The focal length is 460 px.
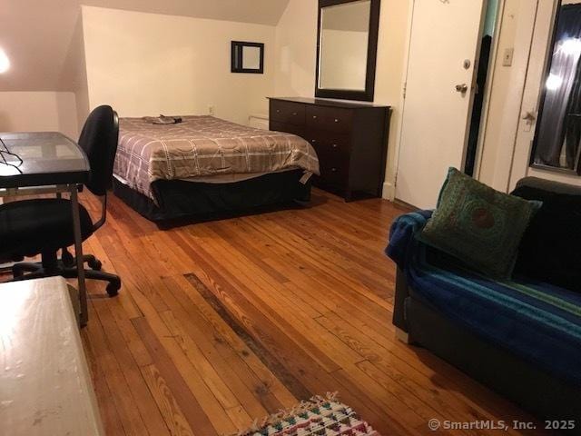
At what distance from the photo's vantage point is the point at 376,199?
4594 millimetres

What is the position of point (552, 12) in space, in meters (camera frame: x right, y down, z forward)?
(1.59, -1.25, 2.81)

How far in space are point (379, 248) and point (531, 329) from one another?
180 cm

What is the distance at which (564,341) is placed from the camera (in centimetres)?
145

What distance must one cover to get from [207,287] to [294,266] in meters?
0.60

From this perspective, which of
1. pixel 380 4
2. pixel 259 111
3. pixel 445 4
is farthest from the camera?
pixel 259 111

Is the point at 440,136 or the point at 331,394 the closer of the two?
the point at 331,394

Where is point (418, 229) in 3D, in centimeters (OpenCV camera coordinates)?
(53, 5, 191)

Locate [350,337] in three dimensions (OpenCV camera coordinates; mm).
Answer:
(285, 564, 2180)

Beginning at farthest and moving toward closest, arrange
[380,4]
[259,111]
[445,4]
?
[259,111]
[380,4]
[445,4]

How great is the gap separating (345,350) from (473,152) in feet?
8.80

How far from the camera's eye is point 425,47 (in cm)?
390

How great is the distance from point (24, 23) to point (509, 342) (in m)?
5.47

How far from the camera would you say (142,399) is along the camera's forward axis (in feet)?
5.62

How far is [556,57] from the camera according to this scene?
9.26 feet

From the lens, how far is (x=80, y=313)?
2.17m

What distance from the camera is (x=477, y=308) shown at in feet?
5.50

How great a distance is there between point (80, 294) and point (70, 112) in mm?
4714

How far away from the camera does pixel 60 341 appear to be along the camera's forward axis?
2.31 ft

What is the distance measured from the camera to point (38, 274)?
2.35 meters

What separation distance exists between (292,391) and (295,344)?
32 cm

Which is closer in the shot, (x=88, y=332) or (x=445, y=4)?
(x=88, y=332)

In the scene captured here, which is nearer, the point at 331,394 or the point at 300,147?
the point at 331,394
